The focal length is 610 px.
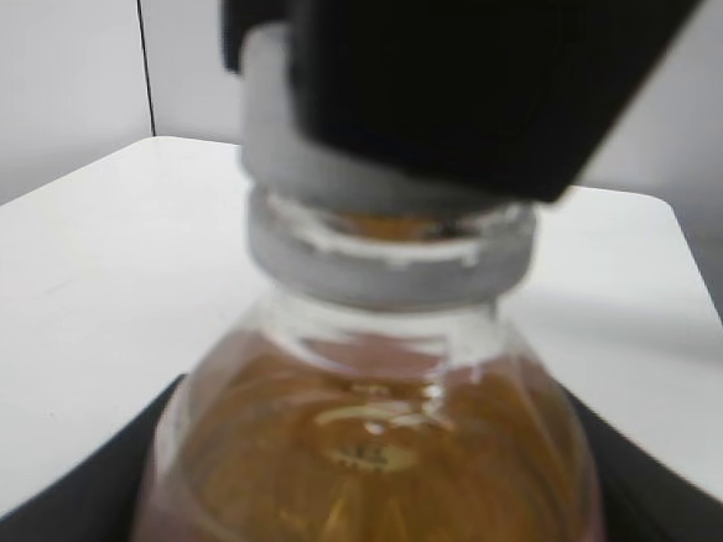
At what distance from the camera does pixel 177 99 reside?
705 mm

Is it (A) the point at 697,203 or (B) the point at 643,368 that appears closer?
(B) the point at 643,368

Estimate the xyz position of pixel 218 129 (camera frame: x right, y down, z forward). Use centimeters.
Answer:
(-16.8, -16.7, 70.8)

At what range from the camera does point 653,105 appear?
57.7 cm

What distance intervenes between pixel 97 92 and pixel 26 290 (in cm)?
32.4

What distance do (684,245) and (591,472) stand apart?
1.544 ft

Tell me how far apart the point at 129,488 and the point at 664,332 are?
37.3 cm

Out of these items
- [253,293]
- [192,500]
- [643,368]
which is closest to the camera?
[192,500]

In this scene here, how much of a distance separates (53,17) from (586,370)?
0.56 meters

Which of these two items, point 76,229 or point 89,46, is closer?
point 76,229

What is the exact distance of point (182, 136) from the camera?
0.72 metres

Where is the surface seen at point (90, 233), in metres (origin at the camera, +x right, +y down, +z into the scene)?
(-0.213, -0.030, 0.478)

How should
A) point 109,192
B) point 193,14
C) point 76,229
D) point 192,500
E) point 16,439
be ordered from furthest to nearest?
point 193,14 > point 109,192 > point 76,229 > point 16,439 > point 192,500

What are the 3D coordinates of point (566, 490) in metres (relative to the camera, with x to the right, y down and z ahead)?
(0.032, 0.034, 0.097)

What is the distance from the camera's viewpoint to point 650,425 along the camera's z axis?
1.018 feet

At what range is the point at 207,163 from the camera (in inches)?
24.82

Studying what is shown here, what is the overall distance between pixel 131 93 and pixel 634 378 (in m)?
0.60

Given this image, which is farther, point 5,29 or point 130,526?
point 5,29

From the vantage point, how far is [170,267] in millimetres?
433

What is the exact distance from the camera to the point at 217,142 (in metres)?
0.69

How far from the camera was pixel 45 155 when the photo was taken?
600 mm

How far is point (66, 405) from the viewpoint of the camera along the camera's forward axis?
0.30 metres

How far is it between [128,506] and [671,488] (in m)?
0.07
